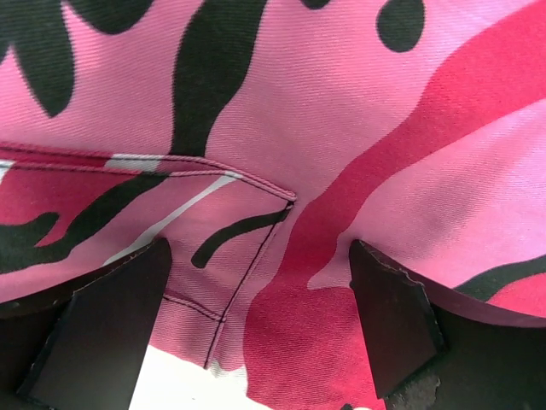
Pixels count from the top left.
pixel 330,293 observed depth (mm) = 163
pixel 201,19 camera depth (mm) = 100
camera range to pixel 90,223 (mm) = 134
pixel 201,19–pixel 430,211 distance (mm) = 115
